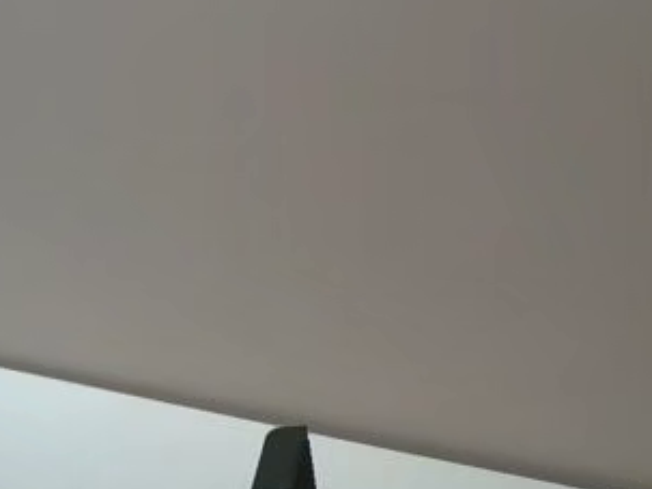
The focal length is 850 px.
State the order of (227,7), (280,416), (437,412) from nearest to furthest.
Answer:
1. (227,7)
2. (437,412)
3. (280,416)

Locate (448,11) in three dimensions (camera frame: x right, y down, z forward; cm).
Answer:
(5.7, -10.7, 38.4)

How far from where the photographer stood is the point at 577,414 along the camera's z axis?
1.435 feet

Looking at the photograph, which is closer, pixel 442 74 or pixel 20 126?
pixel 442 74

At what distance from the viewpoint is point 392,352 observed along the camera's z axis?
0.481 metres

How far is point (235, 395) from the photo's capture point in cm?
55.7

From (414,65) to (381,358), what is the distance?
0.173m

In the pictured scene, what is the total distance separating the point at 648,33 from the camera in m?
0.343

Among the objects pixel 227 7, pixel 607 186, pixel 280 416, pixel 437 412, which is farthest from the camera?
pixel 280 416

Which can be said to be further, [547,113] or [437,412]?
[437,412]

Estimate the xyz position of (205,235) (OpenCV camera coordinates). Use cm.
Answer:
(-6.9, -0.5, 51.5)

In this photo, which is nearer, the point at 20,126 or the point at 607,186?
the point at 607,186

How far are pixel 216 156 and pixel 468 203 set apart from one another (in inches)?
5.89

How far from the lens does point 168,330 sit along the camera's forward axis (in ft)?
1.844

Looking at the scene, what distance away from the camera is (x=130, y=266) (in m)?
0.557

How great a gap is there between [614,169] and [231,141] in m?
0.211

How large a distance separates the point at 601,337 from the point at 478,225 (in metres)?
0.084

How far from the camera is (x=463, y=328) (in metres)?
0.452

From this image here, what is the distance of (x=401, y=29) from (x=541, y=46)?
0.069 metres

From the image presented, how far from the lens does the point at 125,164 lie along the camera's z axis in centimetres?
52.3

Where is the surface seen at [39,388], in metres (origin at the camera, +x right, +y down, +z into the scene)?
(-0.182, 0.093, 0.587)

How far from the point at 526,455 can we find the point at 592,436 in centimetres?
4.3

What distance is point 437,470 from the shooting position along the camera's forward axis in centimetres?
47.5
